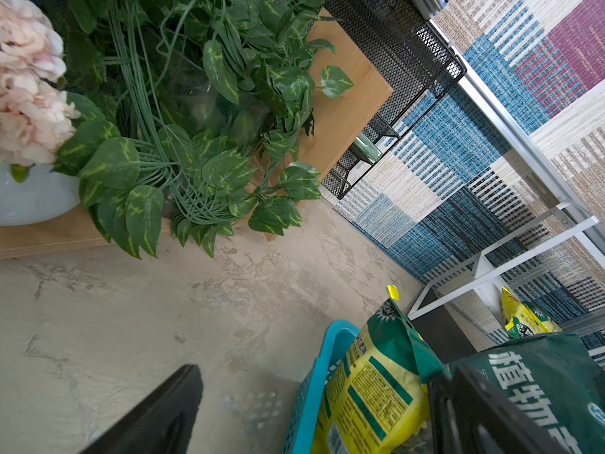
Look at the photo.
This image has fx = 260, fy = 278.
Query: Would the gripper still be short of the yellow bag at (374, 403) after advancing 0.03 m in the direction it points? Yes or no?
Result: yes
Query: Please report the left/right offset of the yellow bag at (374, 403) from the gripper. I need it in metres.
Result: right 0.036 m
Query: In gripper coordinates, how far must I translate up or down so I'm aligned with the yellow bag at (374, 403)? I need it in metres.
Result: down 0.124 m
